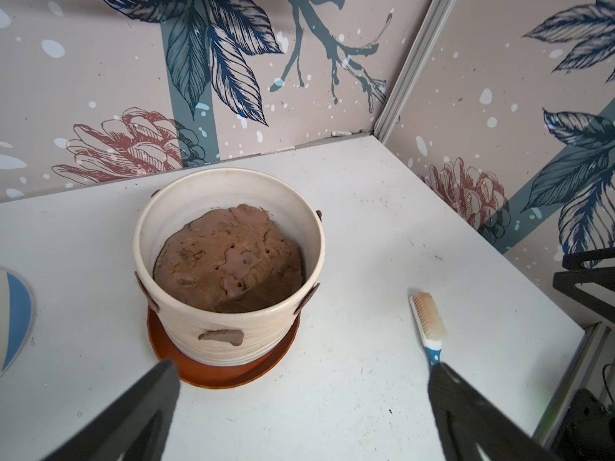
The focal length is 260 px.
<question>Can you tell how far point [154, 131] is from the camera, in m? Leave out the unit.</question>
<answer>0.525</answer>
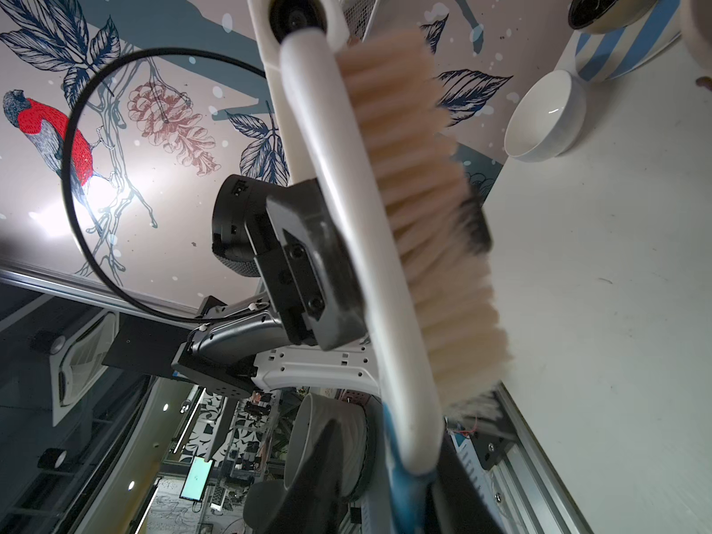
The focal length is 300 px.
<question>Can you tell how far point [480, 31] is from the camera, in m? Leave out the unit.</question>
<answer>0.531</answer>
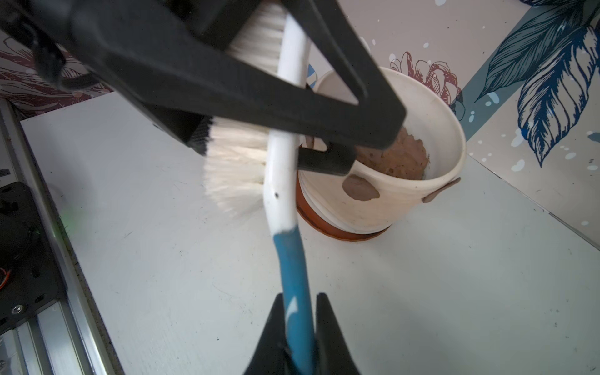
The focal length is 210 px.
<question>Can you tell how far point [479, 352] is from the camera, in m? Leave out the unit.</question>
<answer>0.302</answer>
